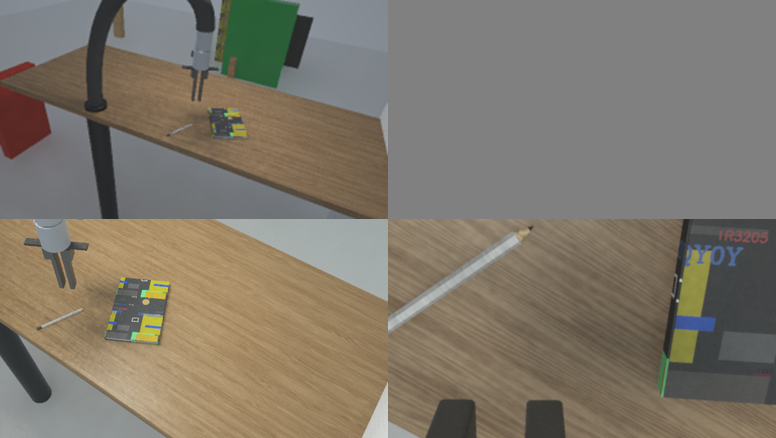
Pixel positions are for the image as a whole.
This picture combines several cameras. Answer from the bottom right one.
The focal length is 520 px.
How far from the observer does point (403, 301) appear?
0.271 metres

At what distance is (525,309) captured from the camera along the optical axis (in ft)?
0.903

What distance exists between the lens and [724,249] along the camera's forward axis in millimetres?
255

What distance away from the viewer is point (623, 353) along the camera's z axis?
286 millimetres

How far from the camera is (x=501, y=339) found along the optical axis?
0.281 metres

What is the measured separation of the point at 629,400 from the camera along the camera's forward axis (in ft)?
0.973
